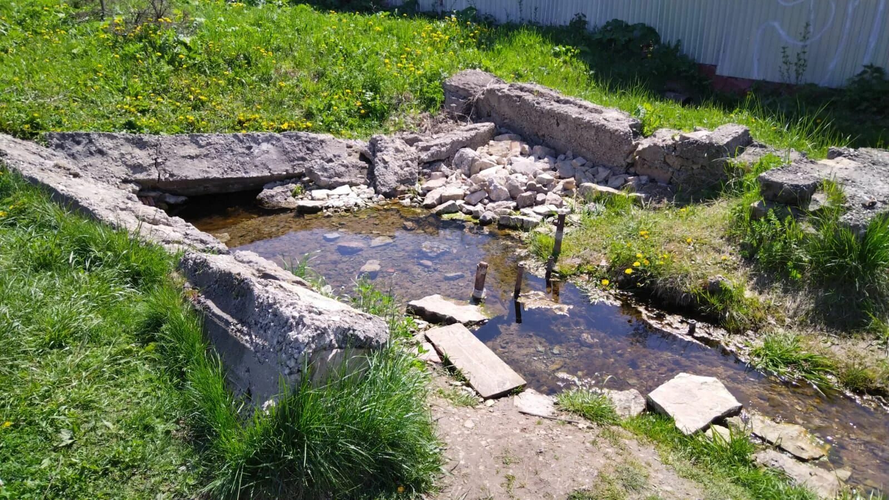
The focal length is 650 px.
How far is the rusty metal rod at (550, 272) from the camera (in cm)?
628.9
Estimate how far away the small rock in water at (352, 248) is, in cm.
697.7
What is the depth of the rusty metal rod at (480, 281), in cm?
582.8
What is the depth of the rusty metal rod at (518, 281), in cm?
591.4
